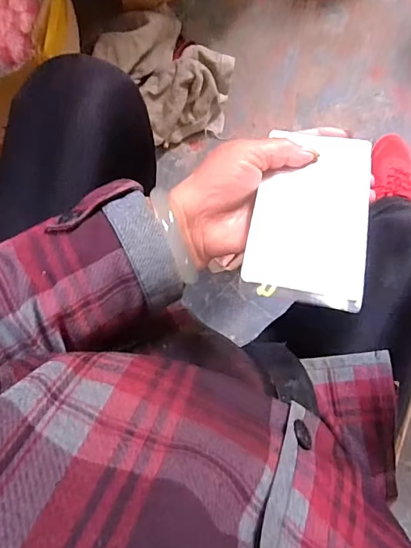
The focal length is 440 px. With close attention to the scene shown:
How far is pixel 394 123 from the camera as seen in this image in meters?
0.867

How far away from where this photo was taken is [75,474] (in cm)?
18.4

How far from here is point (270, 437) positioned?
0.791 ft

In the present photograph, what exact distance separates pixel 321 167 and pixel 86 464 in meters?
0.256

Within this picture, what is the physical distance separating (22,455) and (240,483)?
0.098 m

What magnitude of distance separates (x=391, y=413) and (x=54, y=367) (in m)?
0.308

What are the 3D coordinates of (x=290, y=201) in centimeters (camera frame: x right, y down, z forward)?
(6.1, -5.2, 31.7)

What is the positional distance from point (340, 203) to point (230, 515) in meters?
0.216

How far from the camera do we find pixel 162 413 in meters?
0.224

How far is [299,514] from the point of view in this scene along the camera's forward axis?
0.212 meters

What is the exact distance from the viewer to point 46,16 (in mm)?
539

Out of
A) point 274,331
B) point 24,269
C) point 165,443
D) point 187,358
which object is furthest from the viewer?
point 274,331

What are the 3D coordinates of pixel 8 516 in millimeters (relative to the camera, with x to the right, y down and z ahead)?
(-71, 88, 159)

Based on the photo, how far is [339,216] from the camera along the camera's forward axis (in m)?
0.311

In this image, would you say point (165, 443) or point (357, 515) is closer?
point (165, 443)

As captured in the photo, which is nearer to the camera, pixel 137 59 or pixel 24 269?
pixel 24 269

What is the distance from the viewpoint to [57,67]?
362 millimetres

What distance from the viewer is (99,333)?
12.08 inches

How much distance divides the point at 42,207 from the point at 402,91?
79.0 centimetres

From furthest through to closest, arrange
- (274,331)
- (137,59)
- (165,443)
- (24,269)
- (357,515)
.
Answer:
1. (137,59)
2. (274,331)
3. (24,269)
4. (357,515)
5. (165,443)

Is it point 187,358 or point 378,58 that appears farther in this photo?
point 378,58

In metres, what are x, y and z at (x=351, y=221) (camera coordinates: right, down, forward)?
(0.102, -0.037, 0.308)

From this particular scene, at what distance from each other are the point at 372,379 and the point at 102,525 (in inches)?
11.74
